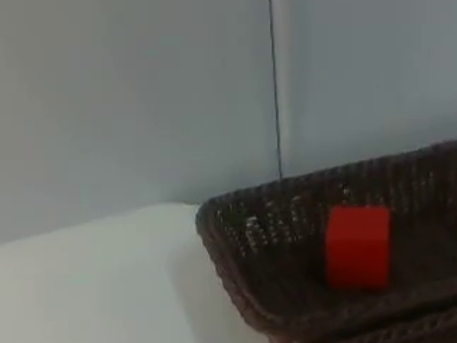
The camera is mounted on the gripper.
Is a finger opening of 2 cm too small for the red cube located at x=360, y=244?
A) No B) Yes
B) Yes
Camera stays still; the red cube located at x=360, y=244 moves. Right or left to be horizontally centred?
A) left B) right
A) left
